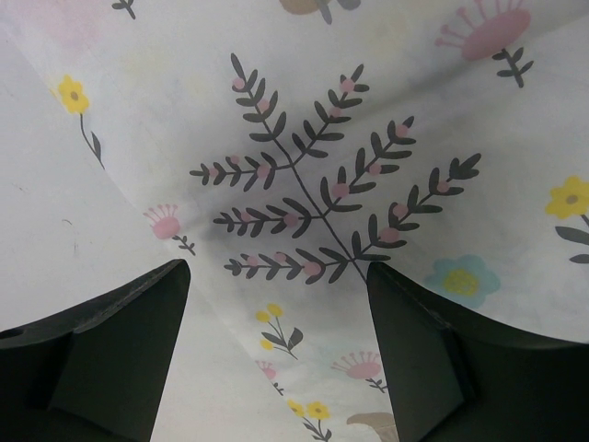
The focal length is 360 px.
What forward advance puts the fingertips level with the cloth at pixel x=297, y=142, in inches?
About 1.0 in, forward only.
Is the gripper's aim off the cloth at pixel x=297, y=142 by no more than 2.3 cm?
no
